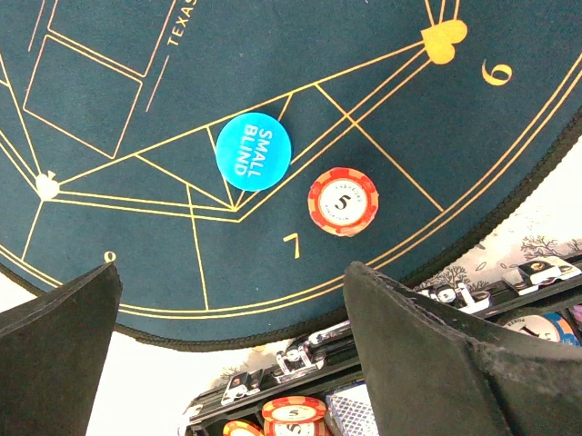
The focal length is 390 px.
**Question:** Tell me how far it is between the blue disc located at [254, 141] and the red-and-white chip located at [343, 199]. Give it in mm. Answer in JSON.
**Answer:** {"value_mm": 67}

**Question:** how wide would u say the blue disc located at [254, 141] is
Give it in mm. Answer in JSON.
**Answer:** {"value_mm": 50}

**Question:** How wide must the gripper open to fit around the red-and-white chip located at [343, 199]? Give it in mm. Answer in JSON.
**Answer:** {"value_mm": 40}

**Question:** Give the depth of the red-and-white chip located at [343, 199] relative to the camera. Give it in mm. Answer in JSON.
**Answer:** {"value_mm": 232}

